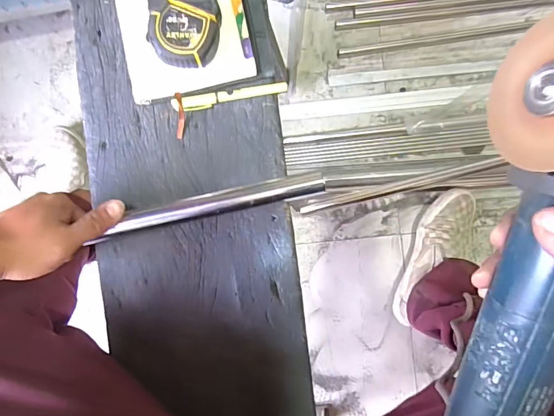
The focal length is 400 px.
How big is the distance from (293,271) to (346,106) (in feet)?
1.703

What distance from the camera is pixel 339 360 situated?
2.900 ft

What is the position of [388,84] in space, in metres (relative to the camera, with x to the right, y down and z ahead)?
(0.238, -0.265, 0.892)

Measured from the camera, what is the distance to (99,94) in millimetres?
490

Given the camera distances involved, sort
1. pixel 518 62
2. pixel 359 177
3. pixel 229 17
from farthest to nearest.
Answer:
pixel 359 177
pixel 229 17
pixel 518 62

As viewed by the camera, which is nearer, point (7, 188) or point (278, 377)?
point (278, 377)

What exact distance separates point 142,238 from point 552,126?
417 mm

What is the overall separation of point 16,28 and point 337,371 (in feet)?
3.411

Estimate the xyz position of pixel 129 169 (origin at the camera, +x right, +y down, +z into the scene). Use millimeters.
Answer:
(-186, -48, 490)

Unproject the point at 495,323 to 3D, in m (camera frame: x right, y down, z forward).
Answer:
(0.149, 0.080, 0.283)

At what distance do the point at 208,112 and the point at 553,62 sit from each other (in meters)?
0.353

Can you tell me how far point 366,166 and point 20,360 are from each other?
2.373ft

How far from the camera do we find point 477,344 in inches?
11.63

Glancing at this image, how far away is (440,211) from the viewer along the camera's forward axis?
0.827 m

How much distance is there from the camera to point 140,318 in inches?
19.19

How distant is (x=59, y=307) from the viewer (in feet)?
1.841

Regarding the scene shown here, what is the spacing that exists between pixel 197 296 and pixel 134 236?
0.110 metres

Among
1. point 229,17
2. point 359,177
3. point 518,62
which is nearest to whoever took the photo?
point 518,62

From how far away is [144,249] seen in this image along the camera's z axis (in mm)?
489

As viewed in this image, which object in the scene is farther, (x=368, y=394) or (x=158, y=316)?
(x=368, y=394)

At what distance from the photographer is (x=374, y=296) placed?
887 mm

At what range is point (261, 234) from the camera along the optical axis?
49.0 centimetres

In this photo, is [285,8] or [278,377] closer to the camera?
[278,377]
